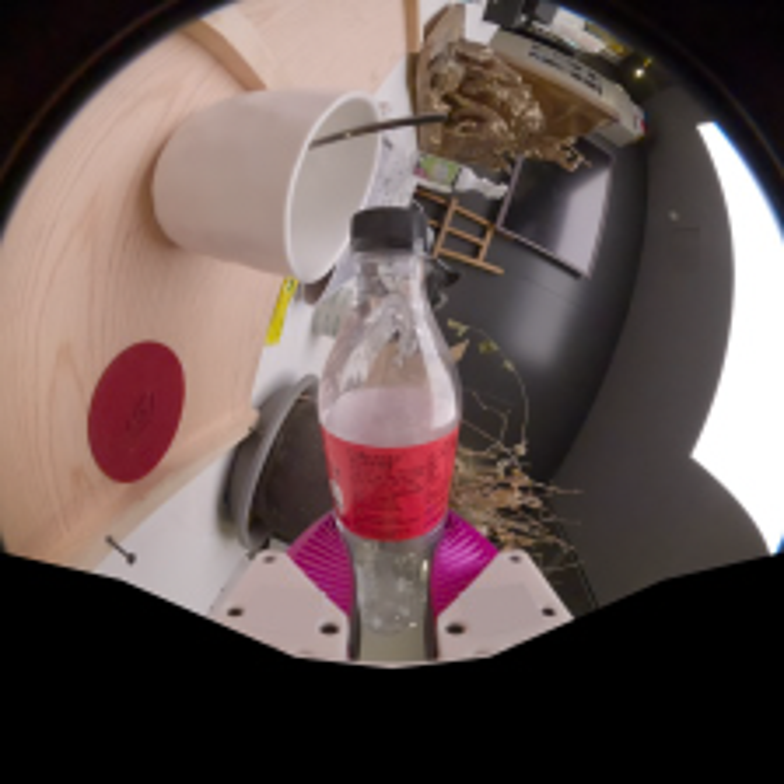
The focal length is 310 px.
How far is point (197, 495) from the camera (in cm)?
23.9
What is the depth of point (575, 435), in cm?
256.4
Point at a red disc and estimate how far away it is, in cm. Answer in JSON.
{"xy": [138, 400], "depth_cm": 12.8}
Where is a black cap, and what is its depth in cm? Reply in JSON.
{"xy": [376, 225], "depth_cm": 8.4}
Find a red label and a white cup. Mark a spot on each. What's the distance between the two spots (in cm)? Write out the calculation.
Red label: pixel (393, 495), depth ≈ 9.6 cm
White cup: pixel (239, 180), depth ≈ 6.8 cm
Difference across the image ≈ 11.0 cm
Depth difference = 9.6 - 6.8 = 2.8 cm
Total distance = √(difference across the image² + depth difference²) = √(11.0² + 2.8²) = 11.4 cm
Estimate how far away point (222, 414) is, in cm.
25.1
